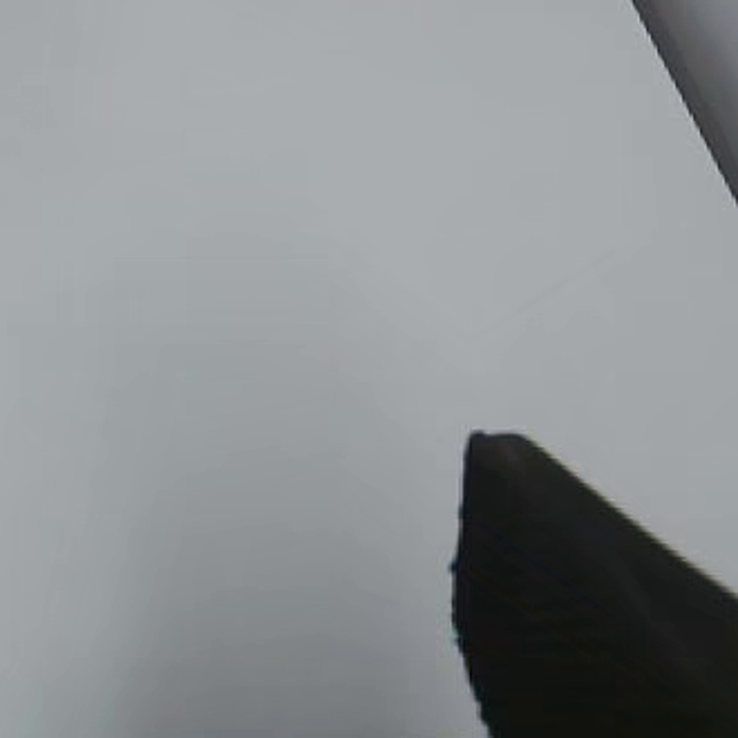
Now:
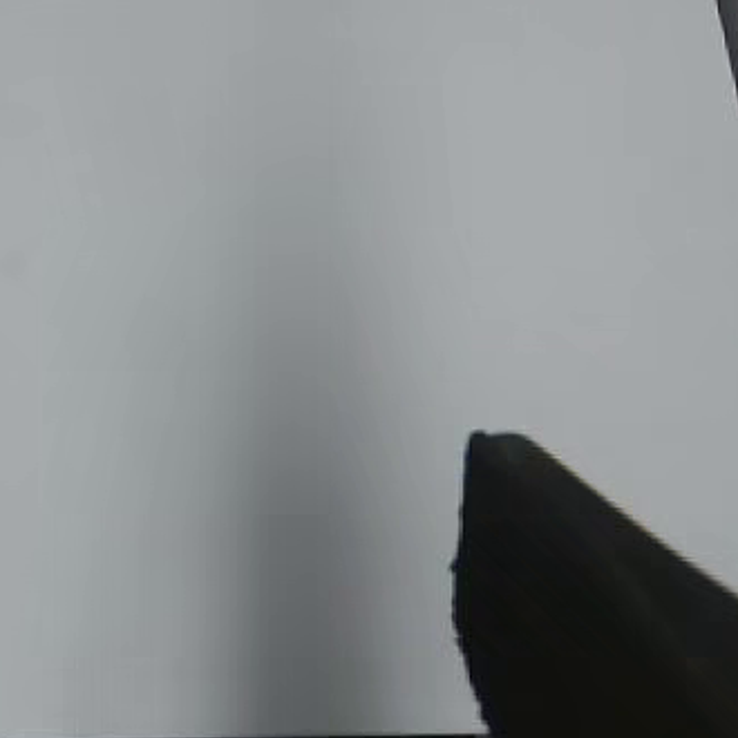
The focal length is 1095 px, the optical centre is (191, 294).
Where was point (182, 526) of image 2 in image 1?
[157, 535]
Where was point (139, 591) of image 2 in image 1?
[112, 610]
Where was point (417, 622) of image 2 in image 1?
[441, 619]
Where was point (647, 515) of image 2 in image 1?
[682, 482]
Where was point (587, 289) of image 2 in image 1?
[570, 268]
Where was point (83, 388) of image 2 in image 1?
[39, 401]
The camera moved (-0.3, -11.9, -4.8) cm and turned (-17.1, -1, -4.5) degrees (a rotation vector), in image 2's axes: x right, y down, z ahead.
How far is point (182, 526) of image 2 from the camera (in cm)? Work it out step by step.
Match in image 1: (157, 535)
Lens distortion: small
Corrected for the turn = (157, 535) rotated by (17.1, 1, 4.5) degrees = (171, 202)
Disparity in y = 202 - 526 = -324 px
Pixels from centre = 202 - 294 = -92 px
Depth = (focal length · move down - pixels from centre · move ahead) / disparity = (1095 · (-11.9) - (-92) · (-4.8)) / (-324) = (-13030.5 - 441.6) / (-324) = -13472.1 / (-324) = 41.6 cm
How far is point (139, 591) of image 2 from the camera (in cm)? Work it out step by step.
Match in image 1: (112, 610)
Lens distortion: small
Corrected for the turn = (112, 610) rotated by (17.1, 1, 4.5) degrees = (123, 269)
Disparity in y = 269 - 591 = -322 px
Pixels from centre = 269 - 294 = -25 px
Depth = (focal length · move down - pixels from centre · move ahead) / disparity = (1095 · (-11.9) - (-25) · (-4.8)) / (-322) = (-13030.5 - 120) / (-322) = -13150.5 / (-322) = 40.8 cm
